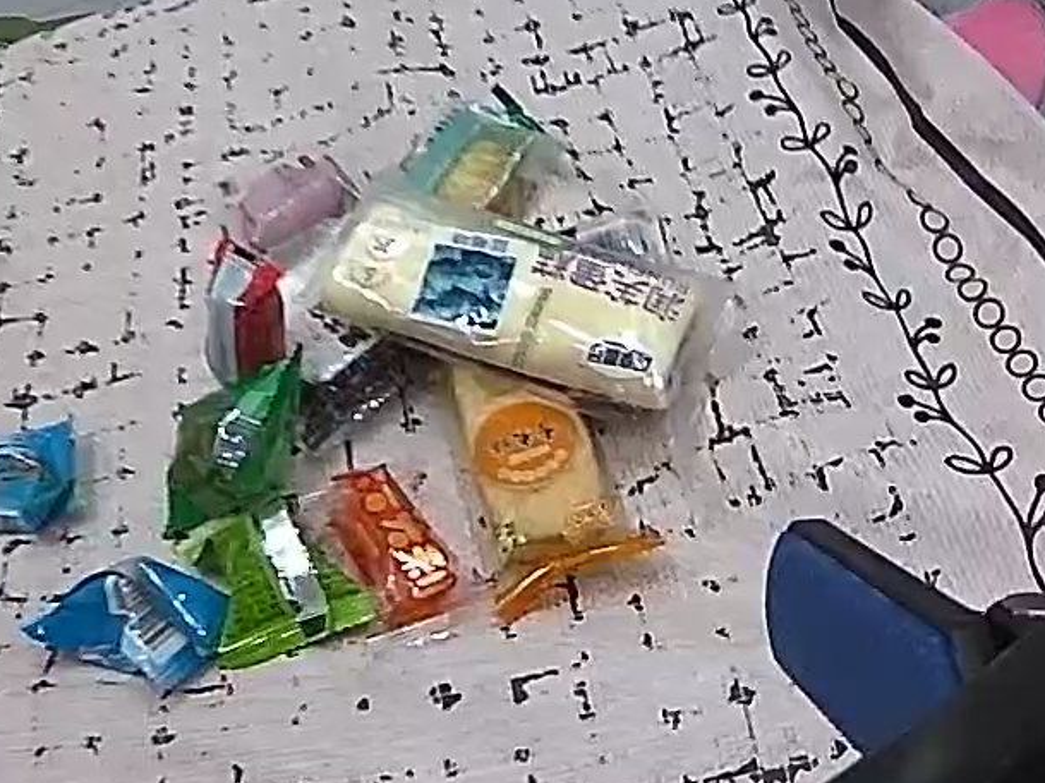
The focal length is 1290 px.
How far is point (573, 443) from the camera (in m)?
0.373
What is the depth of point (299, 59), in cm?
57.2
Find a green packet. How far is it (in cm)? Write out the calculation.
Location: (234, 447)
Endpoints: (176, 440), (290, 457)
Apparent size = sqrt((290 - 176)^2 + (457 - 440)^2) = 115 px
True size: about 3.6 cm
Depth = focal length * true size / apparent size = 1290 * 3.6 / 115 = 40.4 cm
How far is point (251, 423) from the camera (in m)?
0.385
